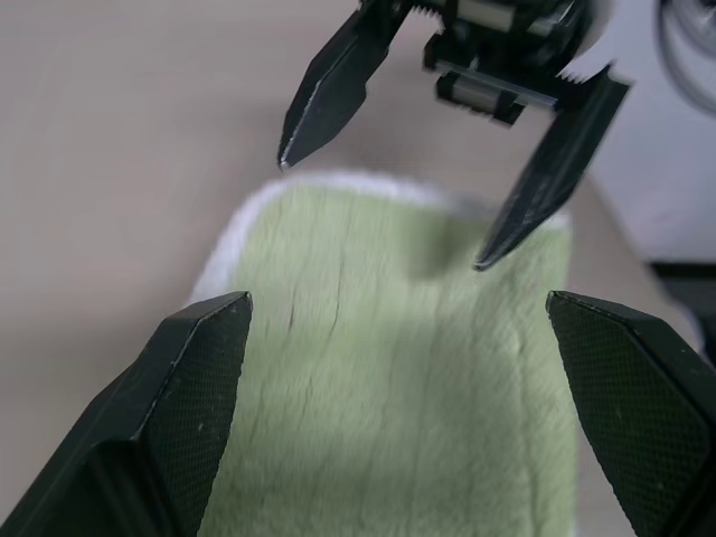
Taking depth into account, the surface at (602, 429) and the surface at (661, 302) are 16.7cm apart.
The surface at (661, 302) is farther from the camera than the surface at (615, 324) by 13.4cm.
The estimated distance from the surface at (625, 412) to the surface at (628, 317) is 1.6cm.
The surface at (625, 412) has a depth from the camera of 7.1cm.
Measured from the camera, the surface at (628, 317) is 7.6cm away.
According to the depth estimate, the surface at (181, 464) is 6.6cm from the camera.
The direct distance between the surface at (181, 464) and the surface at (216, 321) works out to 2.5cm.
